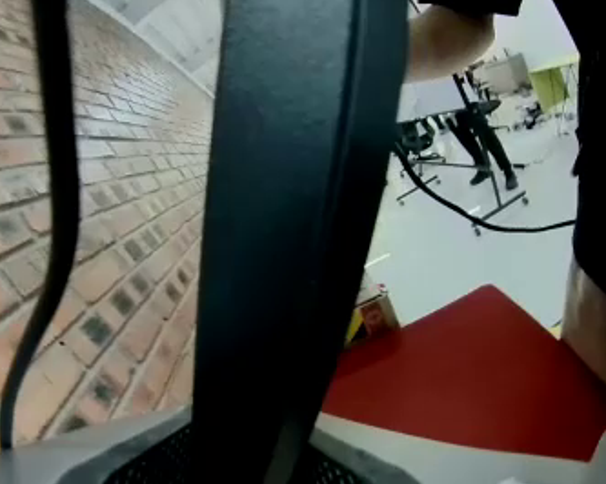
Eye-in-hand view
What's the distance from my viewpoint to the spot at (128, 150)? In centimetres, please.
65.7 centimetres.
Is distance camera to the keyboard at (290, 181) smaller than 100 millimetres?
Yep.
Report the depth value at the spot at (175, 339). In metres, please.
0.467 metres.
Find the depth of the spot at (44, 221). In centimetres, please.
29.4 centimetres.
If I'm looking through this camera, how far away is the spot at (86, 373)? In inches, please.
9.9 inches.
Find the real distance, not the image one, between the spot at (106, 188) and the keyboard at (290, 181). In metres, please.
0.600 metres.
